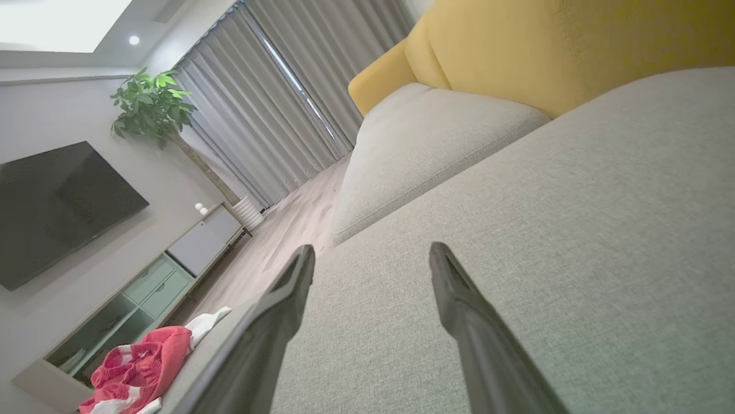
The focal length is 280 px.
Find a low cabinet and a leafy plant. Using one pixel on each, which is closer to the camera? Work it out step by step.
Low cabinet: at (190, 253), depth ~ 237.6 cm
Leafy plant: at (151, 107), depth ~ 270.1 cm
Compare the depths: 237.6 < 270.1
Answer: low cabinet
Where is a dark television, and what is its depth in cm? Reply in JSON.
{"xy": [58, 207], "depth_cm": 192.9}
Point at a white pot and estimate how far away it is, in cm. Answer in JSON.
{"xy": [249, 211], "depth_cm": 338.5}
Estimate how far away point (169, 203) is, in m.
2.85
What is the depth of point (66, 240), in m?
1.88
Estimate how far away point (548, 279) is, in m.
0.20
